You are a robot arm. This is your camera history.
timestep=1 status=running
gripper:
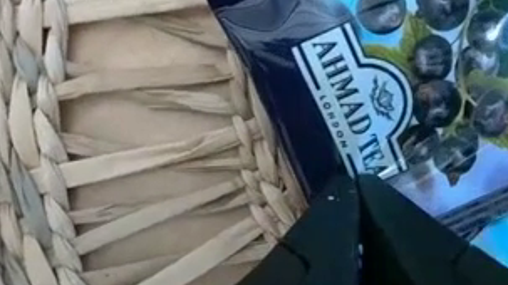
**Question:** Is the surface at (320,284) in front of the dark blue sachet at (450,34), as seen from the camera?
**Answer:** yes

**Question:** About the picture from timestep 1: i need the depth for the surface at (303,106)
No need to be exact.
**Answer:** around 10 cm

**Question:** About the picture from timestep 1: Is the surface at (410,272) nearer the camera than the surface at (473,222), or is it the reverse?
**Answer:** the surface at (410,272)

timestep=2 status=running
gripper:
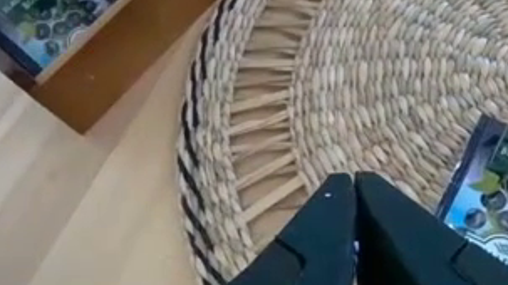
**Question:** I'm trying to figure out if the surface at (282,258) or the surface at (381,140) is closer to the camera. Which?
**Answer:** the surface at (282,258)

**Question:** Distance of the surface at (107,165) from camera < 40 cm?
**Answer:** yes

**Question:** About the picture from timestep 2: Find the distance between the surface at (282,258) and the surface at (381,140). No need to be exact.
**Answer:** around 21 cm

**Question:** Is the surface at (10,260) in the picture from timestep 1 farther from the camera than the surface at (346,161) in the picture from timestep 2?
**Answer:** no

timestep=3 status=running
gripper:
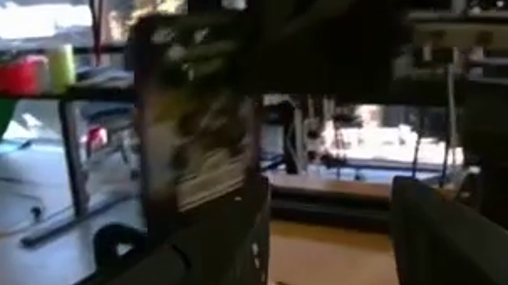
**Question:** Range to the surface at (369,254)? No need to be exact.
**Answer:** around 63 cm

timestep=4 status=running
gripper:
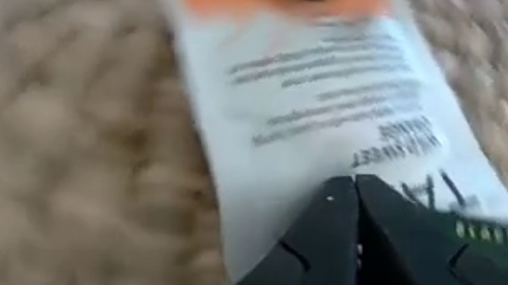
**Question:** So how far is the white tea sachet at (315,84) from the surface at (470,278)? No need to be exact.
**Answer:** around 7 cm

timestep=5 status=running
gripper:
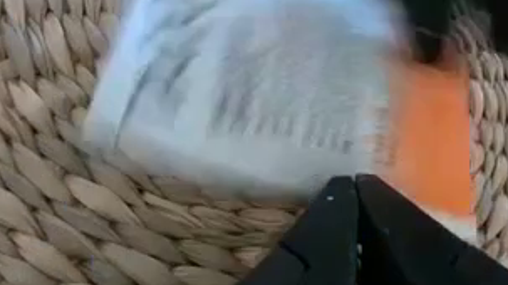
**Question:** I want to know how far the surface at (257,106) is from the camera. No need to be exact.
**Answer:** around 11 cm

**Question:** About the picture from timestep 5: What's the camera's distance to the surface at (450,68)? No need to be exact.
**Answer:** around 13 cm

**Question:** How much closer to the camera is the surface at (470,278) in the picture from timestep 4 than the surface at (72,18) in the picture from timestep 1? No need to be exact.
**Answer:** 5 cm

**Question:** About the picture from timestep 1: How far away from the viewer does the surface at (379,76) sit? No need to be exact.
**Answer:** around 10 cm

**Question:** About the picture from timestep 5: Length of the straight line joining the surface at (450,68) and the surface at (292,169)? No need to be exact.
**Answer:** around 5 cm

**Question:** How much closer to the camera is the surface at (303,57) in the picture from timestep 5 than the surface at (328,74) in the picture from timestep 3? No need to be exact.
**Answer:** 12 cm

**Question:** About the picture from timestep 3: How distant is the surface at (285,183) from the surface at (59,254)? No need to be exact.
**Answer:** around 228 cm

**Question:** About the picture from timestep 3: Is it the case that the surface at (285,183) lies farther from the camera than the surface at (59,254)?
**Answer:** no

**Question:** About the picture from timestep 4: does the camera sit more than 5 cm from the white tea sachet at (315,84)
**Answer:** yes

